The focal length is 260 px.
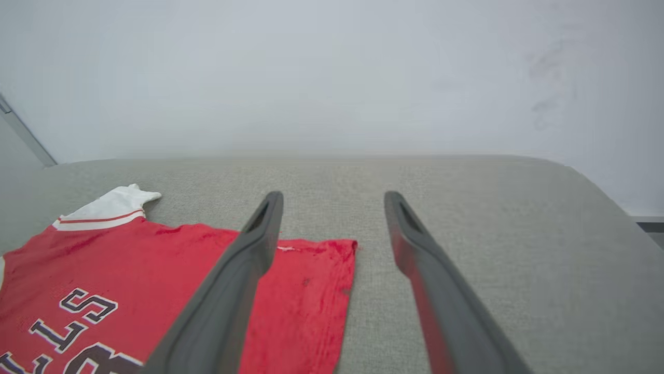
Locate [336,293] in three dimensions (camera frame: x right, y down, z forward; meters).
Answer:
(0.005, 0.100, 0.226)

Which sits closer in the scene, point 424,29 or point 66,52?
point 424,29

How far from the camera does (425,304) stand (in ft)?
0.227

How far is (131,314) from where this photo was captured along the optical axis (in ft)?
0.737

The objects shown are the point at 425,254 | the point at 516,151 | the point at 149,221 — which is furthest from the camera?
the point at 516,151

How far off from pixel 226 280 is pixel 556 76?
65.7 cm

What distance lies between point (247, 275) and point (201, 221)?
291 millimetres

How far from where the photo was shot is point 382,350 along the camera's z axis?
192 mm

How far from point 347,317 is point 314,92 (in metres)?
0.464

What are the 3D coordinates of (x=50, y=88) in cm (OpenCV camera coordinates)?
(-75.9, -25.4, 64.2)

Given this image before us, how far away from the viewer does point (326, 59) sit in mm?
511

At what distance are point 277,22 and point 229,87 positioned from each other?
0.180m

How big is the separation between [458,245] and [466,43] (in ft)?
1.309

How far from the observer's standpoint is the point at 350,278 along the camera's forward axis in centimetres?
23.5

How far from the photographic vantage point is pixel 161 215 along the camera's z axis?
13.34 inches

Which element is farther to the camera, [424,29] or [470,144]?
[470,144]

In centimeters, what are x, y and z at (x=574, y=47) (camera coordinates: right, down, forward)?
(44.6, -24.6, 43.7)

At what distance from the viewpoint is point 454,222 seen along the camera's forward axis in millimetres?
289

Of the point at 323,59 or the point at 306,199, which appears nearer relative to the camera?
the point at 306,199

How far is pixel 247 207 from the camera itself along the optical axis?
0.336m

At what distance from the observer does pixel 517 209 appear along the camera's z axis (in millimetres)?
302

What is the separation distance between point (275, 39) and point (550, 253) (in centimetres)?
55.1

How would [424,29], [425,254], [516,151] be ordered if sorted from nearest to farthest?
[425,254] < [424,29] < [516,151]
